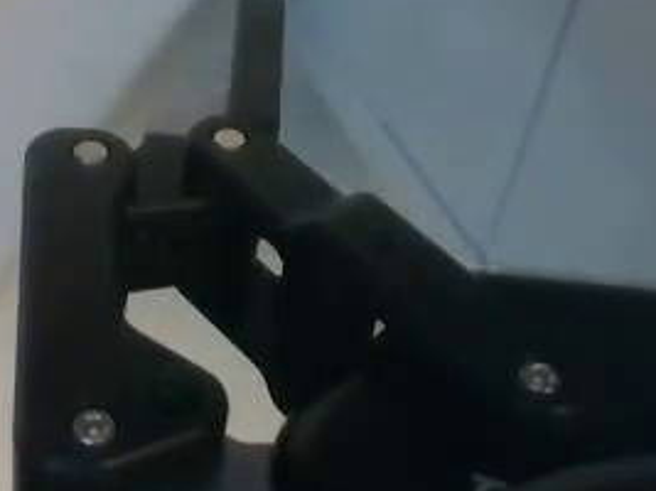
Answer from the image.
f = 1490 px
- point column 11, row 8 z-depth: 0.533 m
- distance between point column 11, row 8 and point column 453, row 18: 0.167 m
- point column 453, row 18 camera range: 0.463 m
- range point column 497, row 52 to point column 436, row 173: 0.055 m
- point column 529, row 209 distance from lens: 0.433 m
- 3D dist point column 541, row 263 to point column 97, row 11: 0.202 m
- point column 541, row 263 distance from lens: 0.429 m
